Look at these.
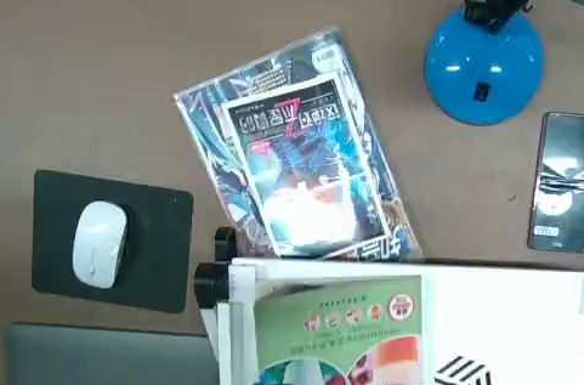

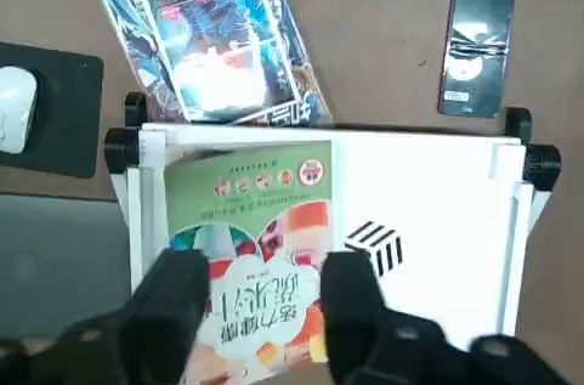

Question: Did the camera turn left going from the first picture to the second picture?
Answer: no

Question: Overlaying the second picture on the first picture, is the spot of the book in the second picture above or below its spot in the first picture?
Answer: above

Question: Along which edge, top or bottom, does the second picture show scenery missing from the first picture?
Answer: bottom

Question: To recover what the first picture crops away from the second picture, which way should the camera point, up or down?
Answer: down

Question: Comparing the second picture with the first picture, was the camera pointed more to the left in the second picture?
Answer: no

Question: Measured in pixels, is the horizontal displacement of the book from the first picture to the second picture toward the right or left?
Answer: left

